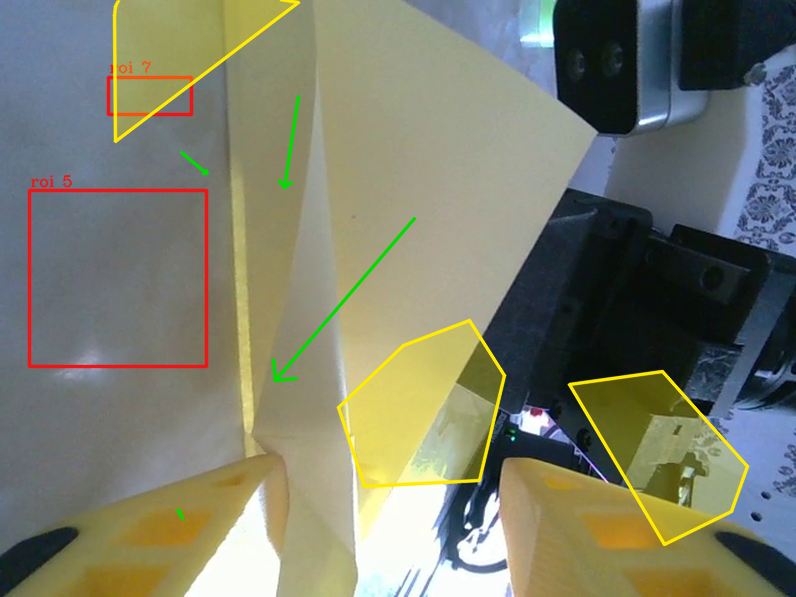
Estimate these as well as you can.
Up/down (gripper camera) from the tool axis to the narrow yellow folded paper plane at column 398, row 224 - Up
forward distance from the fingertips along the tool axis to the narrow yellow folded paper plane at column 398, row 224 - 1.0 inches
